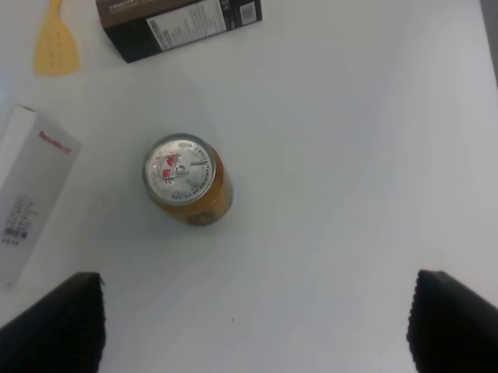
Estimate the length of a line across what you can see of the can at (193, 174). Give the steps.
True size: about 6.1 cm
Endpoints: (161, 207), (216, 152)
Size in pixels = sqrt((216 - 161)^2 + (207 - 152)^2) = 78 px
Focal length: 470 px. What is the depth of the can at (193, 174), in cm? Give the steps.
Depth = focal length * true size / size in pixels = 470 * 6.1 / 78 = 36.8 cm
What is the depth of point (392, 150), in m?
0.45
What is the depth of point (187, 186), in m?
0.37
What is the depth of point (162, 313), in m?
0.43
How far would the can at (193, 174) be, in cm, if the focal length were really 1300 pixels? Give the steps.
Depth = focal length * true size / size in pixels = 1300 * 6.1 / 78 = 101.7 cm
